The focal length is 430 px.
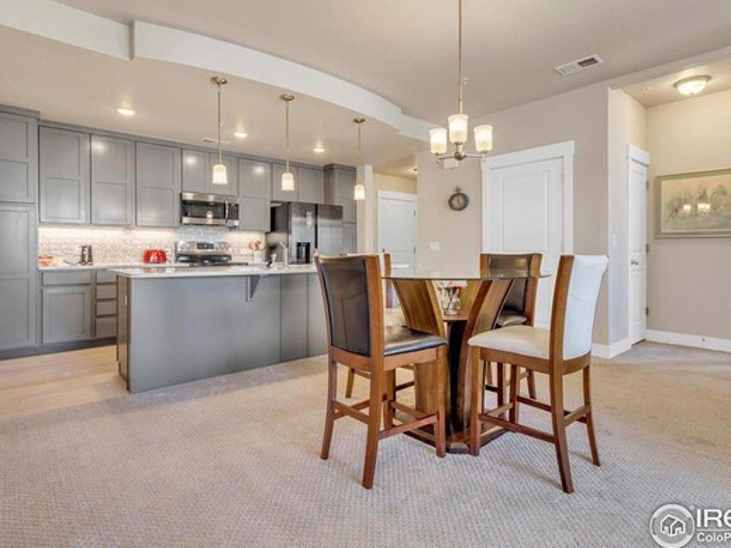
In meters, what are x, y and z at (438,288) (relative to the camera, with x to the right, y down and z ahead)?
(0.42, 0.08, 2.42)

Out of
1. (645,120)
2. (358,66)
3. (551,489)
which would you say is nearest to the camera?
(551,489)

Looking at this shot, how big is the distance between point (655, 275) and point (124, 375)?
5386 millimetres

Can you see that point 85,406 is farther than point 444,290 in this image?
Yes

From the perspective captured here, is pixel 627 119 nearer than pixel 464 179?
Yes

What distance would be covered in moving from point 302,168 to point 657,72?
4.69m

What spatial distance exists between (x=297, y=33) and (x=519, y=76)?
2.10 m

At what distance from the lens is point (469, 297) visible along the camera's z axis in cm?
226

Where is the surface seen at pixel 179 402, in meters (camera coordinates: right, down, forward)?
(-1.26, 0.87, 2.91)

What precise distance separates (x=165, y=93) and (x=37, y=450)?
3.01 meters

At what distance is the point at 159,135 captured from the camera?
17.3 feet

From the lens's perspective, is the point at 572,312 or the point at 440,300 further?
the point at 440,300

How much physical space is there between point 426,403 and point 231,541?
3.76 feet

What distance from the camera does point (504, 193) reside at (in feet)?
16.0

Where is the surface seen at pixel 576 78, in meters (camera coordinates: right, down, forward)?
(2.00, -1.85, 4.00)

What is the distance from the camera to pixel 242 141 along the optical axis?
18.1ft

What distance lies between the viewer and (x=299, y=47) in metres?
3.45

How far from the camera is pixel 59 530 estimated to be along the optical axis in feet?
5.01

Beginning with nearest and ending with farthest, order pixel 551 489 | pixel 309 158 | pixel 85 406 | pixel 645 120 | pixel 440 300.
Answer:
pixel 551 489 < pixel 440 300 < pixel 85 406 < pixel 645 120 < pixel 309 158

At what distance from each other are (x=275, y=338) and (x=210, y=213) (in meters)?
2.71

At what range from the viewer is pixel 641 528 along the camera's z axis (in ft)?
4.98

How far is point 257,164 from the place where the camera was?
20.7ft

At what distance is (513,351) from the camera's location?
193 cm
